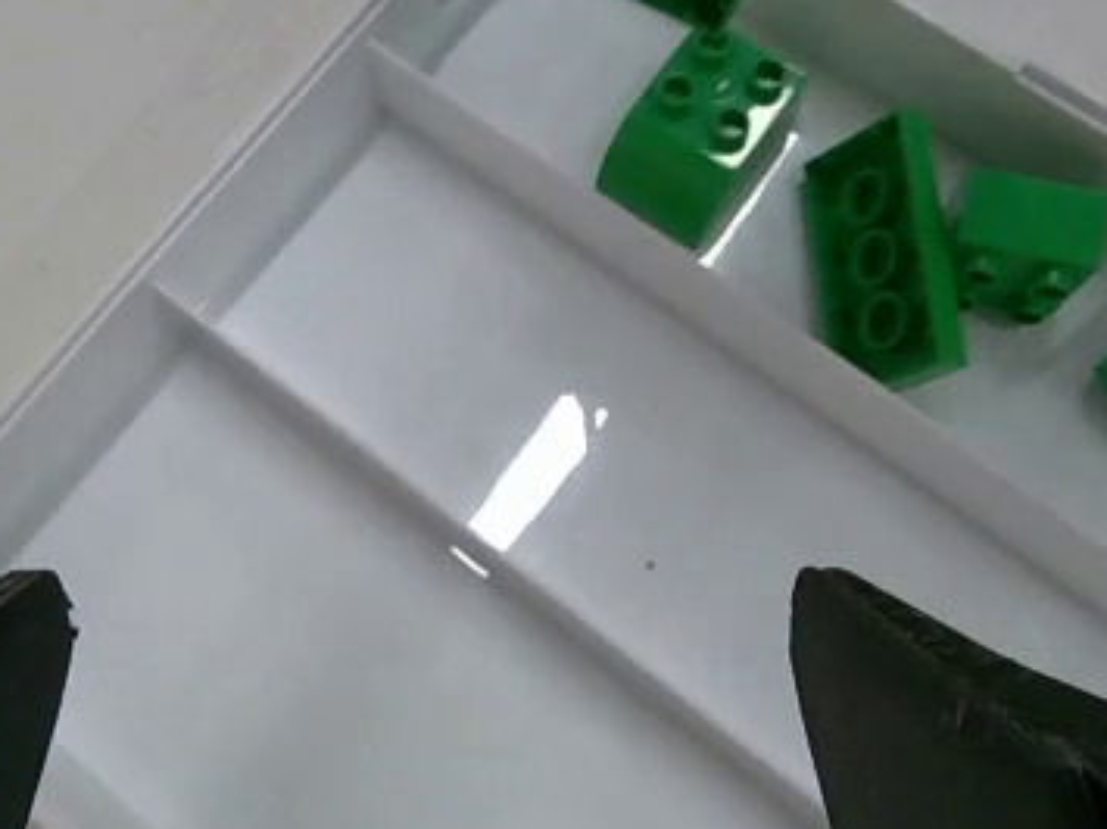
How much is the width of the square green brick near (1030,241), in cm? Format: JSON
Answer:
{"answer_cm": 3}
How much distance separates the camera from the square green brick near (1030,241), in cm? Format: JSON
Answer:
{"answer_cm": 27}
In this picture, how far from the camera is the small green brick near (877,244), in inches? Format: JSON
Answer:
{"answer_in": 11}
